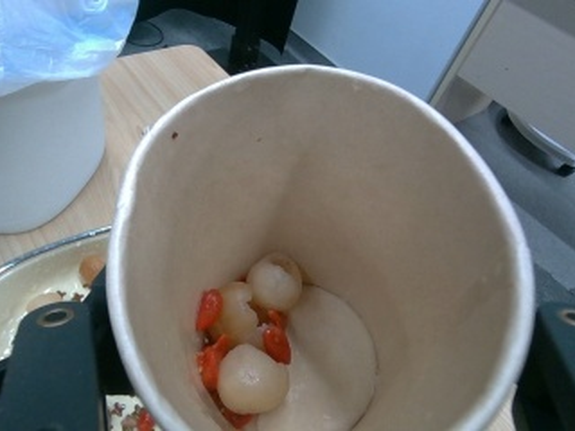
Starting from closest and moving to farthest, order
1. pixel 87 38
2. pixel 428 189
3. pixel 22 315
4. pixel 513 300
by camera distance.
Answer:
1. pixel 513 300
2. pixel 428 189
3. pixel 22 315
4. pixel 87 38

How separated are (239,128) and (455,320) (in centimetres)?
6.6

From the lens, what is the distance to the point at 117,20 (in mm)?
296

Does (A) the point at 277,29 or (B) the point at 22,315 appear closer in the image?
(B) the point at 22,315

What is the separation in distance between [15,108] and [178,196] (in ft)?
0.869

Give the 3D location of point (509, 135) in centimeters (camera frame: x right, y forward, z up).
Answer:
(99.9, 183.9, 36.2)

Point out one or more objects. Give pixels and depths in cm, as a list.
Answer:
- cup (318, 241): 14.7 cm

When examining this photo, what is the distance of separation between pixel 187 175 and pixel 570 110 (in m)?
1.440

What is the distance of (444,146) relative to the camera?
0.086 m

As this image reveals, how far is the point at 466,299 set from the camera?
0.277ft

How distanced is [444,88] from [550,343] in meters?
1.563

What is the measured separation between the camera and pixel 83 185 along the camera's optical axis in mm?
408

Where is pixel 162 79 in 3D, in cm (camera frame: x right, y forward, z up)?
(-18.7, 56.7, 20.2)

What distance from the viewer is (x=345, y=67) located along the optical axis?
1.737 m

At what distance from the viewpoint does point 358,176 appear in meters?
0.111

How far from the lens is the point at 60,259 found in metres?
0.234

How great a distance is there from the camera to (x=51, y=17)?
25.0cm

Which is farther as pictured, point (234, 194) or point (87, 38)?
point (87, 38)
